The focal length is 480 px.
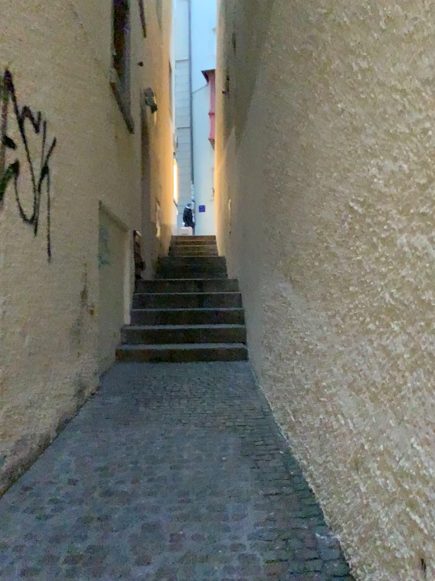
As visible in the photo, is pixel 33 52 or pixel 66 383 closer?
pixel 33 52

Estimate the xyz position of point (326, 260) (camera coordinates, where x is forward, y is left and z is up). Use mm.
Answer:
(1699, -388, 82)

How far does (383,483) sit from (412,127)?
0.82 m

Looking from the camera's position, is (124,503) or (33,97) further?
(33,97)

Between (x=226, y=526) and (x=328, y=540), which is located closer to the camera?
(x=328, y=540)

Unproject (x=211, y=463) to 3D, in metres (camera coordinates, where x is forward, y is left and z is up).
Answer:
(2.31, 0.03, -0.86)

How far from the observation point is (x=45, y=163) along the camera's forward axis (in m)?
2.64

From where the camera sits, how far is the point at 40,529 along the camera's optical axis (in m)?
1.74

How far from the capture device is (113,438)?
2.66 m

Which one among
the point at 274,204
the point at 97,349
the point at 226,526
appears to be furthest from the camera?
the point at 97,349

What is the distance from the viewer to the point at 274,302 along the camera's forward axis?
9.28 ft

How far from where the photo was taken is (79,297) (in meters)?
3.52

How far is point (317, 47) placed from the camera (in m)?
1.78

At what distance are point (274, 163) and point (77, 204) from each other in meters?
1.44

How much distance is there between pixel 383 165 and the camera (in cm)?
118

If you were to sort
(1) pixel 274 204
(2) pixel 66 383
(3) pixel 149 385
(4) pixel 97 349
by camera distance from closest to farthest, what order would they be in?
(1) pixel 274 204 < (2) pixel 66 383 < (3) pixel 149 385 < (4) pixel 97 349

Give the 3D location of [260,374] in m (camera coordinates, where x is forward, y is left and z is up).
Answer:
(3.72, -0.34, -0.70)

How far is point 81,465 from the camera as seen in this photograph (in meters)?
2.29

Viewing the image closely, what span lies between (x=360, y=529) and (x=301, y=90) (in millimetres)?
1668

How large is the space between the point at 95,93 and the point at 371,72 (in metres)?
3.12

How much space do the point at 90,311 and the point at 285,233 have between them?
6.58 feet

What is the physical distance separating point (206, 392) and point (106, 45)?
10.8 ft

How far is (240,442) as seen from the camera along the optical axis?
257cm
